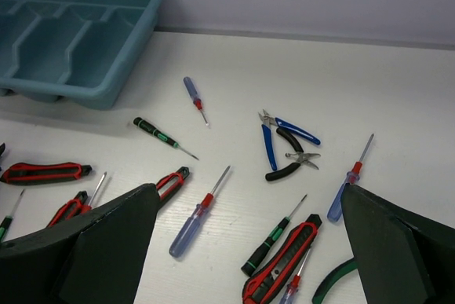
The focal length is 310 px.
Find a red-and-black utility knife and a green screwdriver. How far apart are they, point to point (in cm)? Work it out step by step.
Red-and-black utility knife: pixel (263, 286), depth: about 39.4 cm
Green screwdriver: pixel (258, 256), depth: about 41.7 cm
Offset in the image plane: about 3.1 cm
Depth offset = 41.7 - 39.4 = 2.3 cm
Straight-line distance = sqrt(offset in the image plane^2 + depth offset^2) = sqrt(3.1^2 + 2.3^2) = 3.9 cm
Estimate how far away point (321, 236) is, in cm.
43.5
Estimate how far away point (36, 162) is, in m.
0.544
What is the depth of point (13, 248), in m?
0.071
